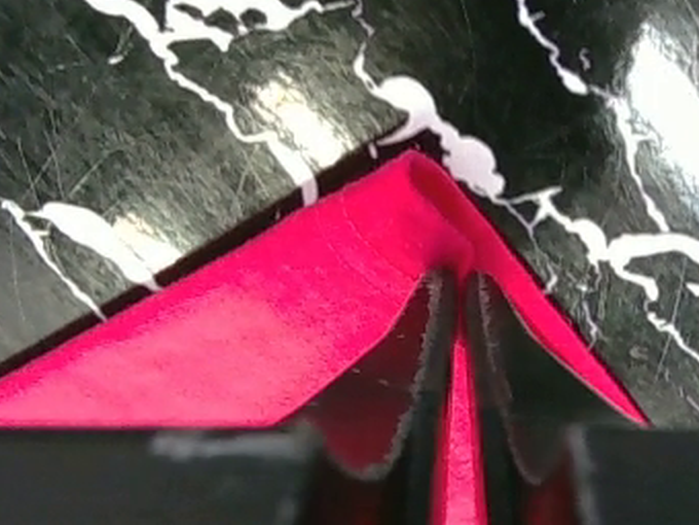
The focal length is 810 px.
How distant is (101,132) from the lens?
0.490 ft

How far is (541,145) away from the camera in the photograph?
0.13 meters

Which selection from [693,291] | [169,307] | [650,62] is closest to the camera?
[650,62]

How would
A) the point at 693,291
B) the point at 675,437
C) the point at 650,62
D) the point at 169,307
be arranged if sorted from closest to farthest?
1. the point at 675,437
2. the point at 650,62
3. the point at 693,291
4. the point at 169,307

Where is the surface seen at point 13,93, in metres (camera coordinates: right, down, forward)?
(-0.058, -0.030, 0.148)

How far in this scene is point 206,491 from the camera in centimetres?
3.7

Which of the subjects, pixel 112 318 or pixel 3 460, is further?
pixel 112 318

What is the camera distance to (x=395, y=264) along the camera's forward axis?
5.95 inches

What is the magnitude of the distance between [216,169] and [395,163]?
0.108 ft

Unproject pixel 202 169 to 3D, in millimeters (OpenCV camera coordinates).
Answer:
(-26, -17, 150)

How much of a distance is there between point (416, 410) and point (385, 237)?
5.8cm

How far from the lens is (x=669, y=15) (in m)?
0.12

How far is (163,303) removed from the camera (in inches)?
6.60

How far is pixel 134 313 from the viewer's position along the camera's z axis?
0.17 metres

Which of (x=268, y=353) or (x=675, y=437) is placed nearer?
(x=675, y=437)

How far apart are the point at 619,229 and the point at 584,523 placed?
108mm

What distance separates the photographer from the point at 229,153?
5.79 inches

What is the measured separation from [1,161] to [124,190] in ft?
0.08

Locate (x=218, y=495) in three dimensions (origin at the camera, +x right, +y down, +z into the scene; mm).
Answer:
(-6, 10, 38)

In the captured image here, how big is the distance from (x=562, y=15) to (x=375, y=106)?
0.04 metres

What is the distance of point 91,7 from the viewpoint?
135mm

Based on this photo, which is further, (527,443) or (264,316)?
(264,316)
